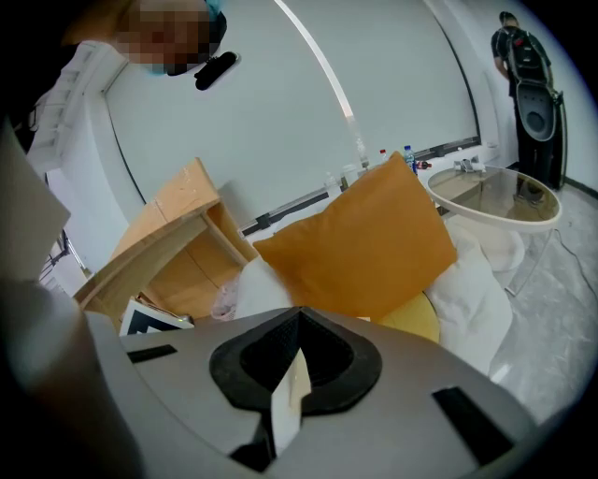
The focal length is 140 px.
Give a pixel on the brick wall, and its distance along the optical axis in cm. No brick wall in this image.
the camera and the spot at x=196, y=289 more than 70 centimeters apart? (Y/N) Y.
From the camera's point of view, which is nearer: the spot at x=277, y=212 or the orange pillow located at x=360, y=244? The orange pillow located at x=360, y=244.
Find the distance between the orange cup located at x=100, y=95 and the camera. Not in the image.
